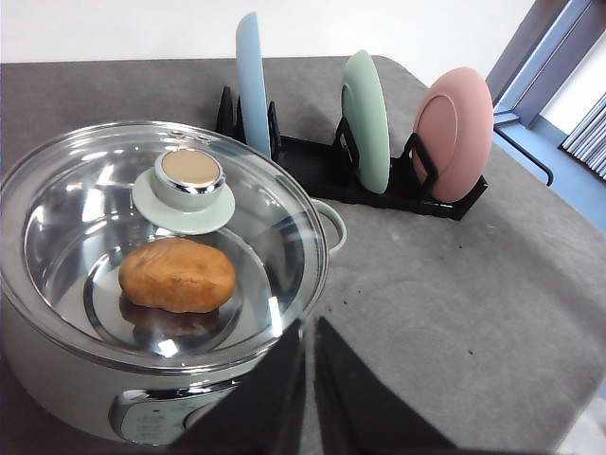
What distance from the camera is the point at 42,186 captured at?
32.6cm

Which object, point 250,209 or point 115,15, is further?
point 115,15

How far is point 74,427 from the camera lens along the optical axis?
33.9cm

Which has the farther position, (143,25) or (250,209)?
(143,25)

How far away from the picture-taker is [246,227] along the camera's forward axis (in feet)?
1.467

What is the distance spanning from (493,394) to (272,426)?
19.42 inches

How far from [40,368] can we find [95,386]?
4.5cm

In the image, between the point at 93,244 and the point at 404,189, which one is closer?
the point at 93,244

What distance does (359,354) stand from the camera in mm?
471

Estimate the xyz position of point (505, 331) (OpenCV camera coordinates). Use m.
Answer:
(0.251, 0.138, 0.572)

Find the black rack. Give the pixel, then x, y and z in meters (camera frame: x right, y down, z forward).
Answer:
[322, 166], at (0.011, -0.096, 0.684)

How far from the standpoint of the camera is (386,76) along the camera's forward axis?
3.394 ft

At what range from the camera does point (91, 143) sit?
35.9 cm

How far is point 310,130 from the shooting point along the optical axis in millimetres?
756

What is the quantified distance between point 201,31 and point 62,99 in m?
0.279

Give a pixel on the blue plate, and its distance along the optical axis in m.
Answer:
(251, 80), 0.472 m

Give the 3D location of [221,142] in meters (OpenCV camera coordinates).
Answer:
(-0.092, -0.082, 0.418)

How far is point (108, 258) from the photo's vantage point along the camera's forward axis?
0.402m

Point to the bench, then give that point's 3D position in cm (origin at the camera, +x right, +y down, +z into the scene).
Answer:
(454, 314), at (18.2, 11.4, 56.2)

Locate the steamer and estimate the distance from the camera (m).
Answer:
[57,380], 0.274 m

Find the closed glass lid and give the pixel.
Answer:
[86, 203]

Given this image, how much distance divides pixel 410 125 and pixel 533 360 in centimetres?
52.0
